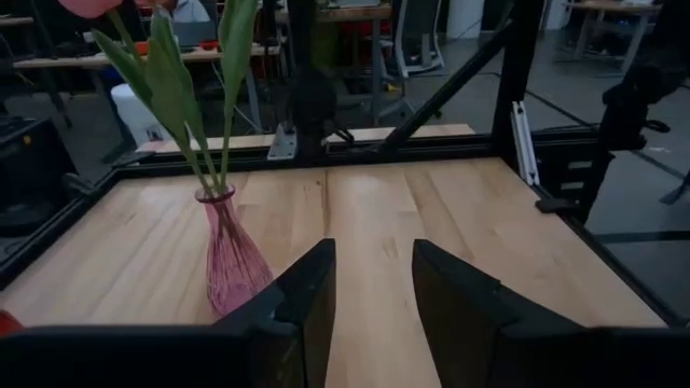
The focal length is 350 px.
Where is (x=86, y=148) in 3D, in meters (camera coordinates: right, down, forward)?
(-2.111, -0.396, 2.802)

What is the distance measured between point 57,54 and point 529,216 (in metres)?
3.461

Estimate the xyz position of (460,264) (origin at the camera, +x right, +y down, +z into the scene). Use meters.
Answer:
(0.029, 0.017, 0.088)

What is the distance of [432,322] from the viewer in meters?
0.088

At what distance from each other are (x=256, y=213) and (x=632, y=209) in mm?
2221

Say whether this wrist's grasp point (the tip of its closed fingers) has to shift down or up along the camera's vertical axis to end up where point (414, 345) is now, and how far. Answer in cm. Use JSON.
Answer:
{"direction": "down", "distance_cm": 12.3}

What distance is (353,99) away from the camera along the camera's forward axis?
3133mm

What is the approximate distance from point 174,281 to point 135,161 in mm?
375

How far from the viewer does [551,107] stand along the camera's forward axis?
9.754 feet

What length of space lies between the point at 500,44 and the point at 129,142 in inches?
116.74

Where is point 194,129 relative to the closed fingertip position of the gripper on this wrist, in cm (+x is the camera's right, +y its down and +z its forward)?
(-12.8, -7.1, 16.0)

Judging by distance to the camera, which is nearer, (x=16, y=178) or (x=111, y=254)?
(x=111, y=254)

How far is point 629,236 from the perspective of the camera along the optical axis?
5.649ft

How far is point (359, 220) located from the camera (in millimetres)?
509

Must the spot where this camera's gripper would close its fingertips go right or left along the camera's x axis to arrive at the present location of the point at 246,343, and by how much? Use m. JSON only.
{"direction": "left", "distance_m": 0.020}

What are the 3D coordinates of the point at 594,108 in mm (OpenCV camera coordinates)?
(2172, -780, 3036)

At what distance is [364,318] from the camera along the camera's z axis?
36.0 cm

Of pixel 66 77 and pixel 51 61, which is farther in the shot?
pixel 66 77

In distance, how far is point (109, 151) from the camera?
2.728 m

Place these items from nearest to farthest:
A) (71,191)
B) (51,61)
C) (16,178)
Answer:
(71,191), (16,178), (51,61)

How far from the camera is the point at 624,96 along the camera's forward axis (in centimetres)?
62.5

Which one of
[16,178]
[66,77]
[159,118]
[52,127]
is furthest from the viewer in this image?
[66,77]

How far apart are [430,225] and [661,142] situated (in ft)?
10.200

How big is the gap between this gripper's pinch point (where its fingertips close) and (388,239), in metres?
0.363

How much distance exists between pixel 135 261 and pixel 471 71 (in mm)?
586

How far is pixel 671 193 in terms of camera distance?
202.9 centimetres
